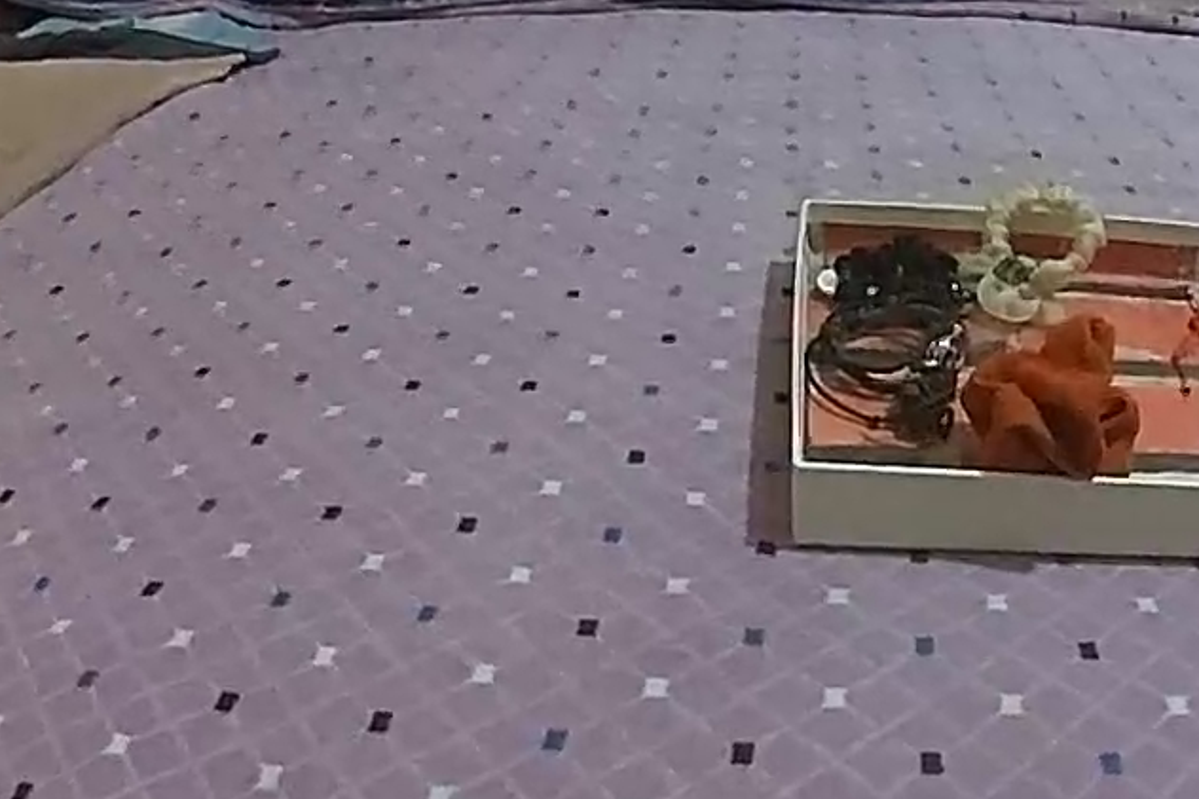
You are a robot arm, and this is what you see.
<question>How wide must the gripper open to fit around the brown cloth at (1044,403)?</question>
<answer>2.1 inches wide.</answer>
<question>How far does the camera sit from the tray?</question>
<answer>Approximately 15.7 inches.</answer>
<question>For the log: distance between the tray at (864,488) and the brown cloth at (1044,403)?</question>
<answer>I get 2.7 inches.</answer>
